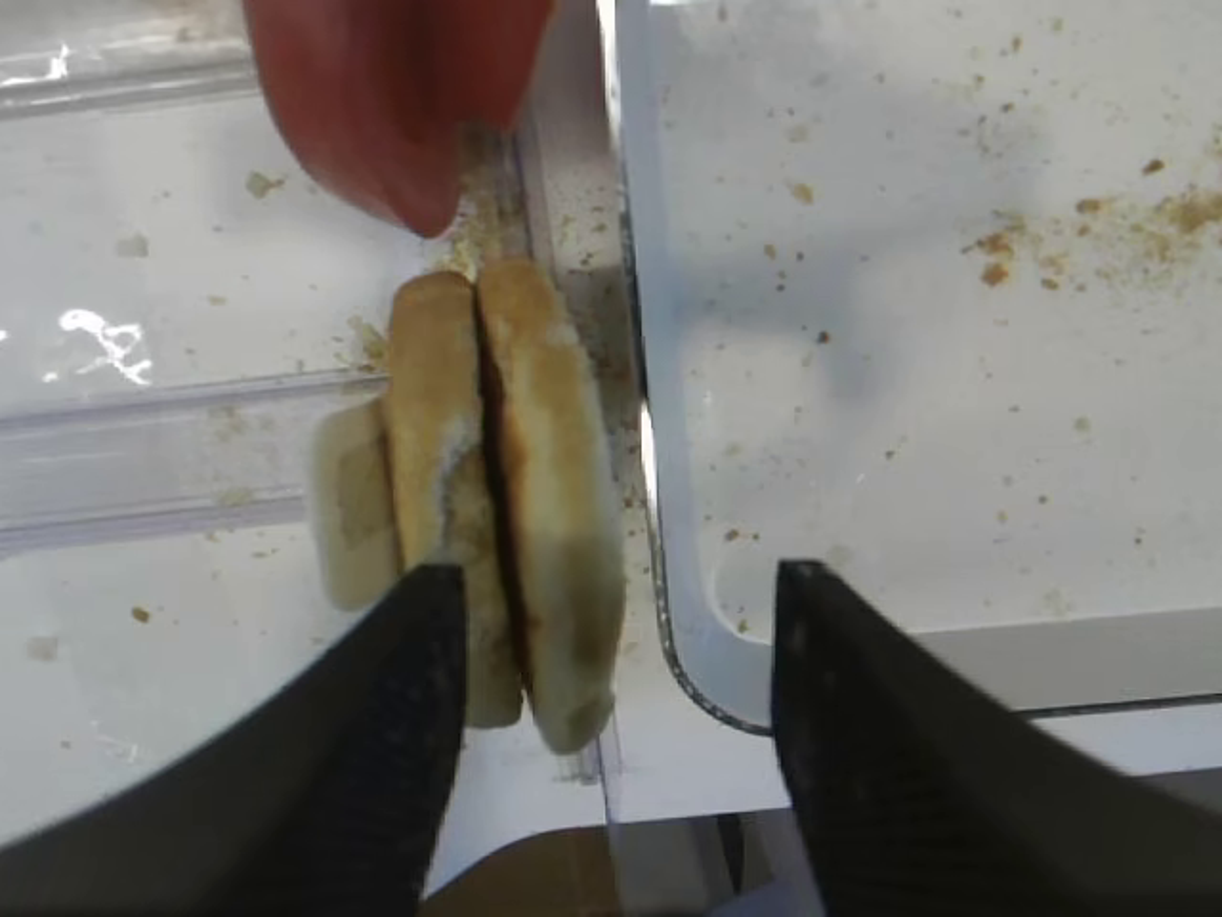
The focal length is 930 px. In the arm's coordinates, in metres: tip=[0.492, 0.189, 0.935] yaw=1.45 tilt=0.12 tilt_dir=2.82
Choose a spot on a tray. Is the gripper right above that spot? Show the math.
Tray: pixel (917, 381)
Spot straight below the gripper: (617, 584)
Offset right in the picture ≈ 0.074 m
Offset up in the picture ≈ 0.010 m
Picture right, in the arm's axes = (cos(yaw), sin(yaw)) = (cos(1.45), sin(1.45)) = (0.121, 0.993)
Picture up, in the arm's axes = (-sin(yaw), cos(yaw)) = (-0.993, 0.121)
Move = offset right × picture right + offset up × picture up = 0.074 × (0.121, 0.993) + 0.010 × (-0.993, 0.121) = (-0.001, 0.075) m
New position = tip + move = (0.492, 0.189) + (-0.001, 0.075) = (0.491, 0.264) m
Length of the move = √((-0.001)² + 0.075²) = 0.075 m
Lined up (within 0.02 m)? 0.075 ≥ 0.02, so no
